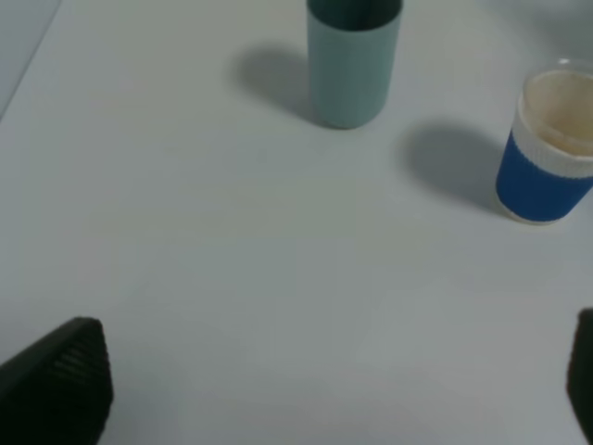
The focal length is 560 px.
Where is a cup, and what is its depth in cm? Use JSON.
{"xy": [353, 32], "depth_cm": 35.7}
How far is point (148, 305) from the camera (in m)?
0.366
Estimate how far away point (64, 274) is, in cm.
37.8
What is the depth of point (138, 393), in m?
0.335
